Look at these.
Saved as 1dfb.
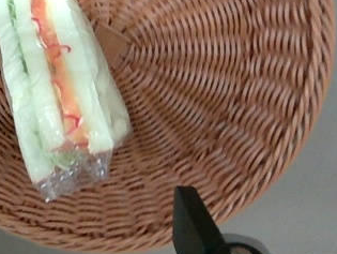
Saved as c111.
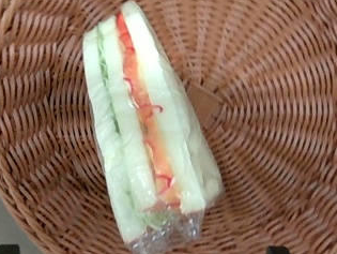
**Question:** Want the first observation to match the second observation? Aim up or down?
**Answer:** up

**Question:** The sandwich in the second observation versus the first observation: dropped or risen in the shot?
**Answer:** dropped

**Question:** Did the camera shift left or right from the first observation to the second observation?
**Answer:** left

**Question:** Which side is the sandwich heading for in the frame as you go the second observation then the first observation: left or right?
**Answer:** left

